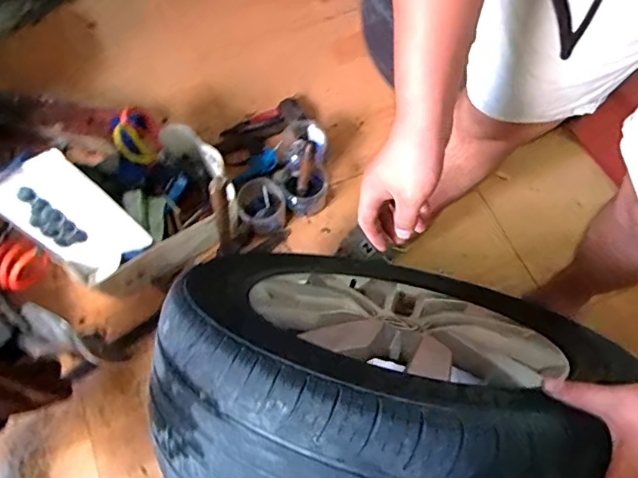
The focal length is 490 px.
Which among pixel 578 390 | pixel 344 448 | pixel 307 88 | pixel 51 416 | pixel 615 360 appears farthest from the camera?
pixel 307 88

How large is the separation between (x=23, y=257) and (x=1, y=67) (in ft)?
2.094

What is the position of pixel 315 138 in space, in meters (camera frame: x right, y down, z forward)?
(-0.007, -0.231, 1.123)

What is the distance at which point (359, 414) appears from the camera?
0.391 metres

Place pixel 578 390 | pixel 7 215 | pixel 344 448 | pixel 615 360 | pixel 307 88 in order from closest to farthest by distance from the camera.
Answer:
pixel 344 448
pixel 578 390
pixel 615 360
pixel 7 215
pixel 307 88

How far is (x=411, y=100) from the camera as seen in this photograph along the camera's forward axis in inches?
17.26

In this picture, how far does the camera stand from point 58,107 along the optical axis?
117.9 centimetres

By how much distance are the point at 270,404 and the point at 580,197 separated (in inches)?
40.52

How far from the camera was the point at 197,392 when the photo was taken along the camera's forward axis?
1.526 feet

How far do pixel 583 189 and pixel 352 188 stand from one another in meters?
0.551

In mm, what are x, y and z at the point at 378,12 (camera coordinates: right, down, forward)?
(138, -532, 1143)

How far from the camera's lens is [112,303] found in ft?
3.424

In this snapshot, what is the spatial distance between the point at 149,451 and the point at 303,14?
3.828 ft

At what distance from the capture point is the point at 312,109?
1.258m

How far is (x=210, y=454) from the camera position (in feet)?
1.481

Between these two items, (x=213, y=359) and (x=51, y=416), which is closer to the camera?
(x=213, y=359)

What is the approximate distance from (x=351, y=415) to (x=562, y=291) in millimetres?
681

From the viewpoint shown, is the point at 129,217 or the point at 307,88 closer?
the point at 129,217

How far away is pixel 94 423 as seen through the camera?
0.937 meters

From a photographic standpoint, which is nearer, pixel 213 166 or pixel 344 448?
pixel 344 448

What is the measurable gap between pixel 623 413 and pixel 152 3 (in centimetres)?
142.9

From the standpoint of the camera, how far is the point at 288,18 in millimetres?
1354

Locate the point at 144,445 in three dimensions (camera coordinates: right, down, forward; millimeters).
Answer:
(-366, 431, 1011)
